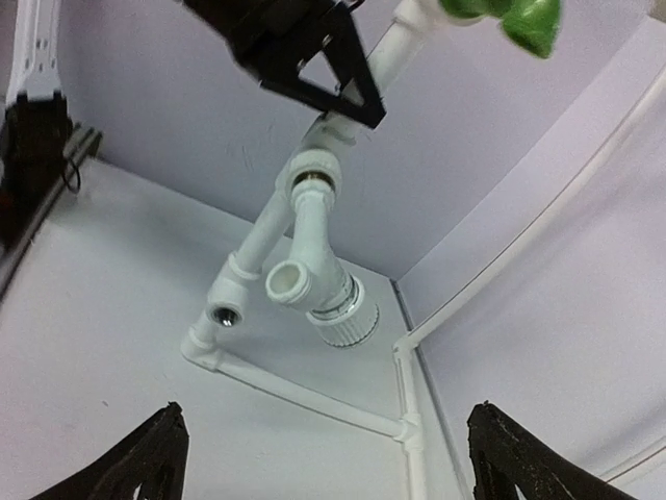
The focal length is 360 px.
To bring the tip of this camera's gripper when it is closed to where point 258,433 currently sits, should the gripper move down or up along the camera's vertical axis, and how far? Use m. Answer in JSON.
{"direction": "down", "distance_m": 0.171}

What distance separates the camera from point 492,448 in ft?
0.265

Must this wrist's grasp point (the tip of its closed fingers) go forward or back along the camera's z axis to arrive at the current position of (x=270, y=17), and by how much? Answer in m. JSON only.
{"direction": "forward", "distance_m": 0.080}

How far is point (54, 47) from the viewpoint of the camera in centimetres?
29.3

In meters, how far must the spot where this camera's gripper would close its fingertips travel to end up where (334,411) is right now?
0.414

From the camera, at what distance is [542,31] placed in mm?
96

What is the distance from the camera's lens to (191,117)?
545 mm

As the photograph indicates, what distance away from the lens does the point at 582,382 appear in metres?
0.444

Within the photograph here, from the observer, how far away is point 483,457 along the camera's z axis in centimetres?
8.6

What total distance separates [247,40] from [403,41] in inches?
3.78

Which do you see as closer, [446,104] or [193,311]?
[193,311]

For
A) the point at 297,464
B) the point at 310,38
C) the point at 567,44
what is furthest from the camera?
the point at 567,44

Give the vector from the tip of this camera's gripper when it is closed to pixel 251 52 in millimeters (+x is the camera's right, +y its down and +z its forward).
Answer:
(-45, -166, 90)

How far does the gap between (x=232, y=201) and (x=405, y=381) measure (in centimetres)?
46.2

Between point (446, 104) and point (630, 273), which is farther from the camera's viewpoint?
point (446, 104)

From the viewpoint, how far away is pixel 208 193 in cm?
64.9

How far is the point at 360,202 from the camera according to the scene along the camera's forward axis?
0.718 meters

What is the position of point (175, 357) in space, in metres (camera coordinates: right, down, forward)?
(-0.184, 0.131, 0.400)

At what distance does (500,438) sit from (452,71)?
0.627 m

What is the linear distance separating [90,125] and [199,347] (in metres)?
0.445

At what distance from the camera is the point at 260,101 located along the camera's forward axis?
21.63 inches

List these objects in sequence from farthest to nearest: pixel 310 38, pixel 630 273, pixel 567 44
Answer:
1. pixel 567 44
2. pixel 630 273
3. pixel 310 38

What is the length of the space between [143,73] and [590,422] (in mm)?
895

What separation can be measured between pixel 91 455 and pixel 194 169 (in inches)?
19.51

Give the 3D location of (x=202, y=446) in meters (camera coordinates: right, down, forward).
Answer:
(-0.136, 0.216, 0.341)

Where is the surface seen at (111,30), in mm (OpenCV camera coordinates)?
(-333, -342, 419)
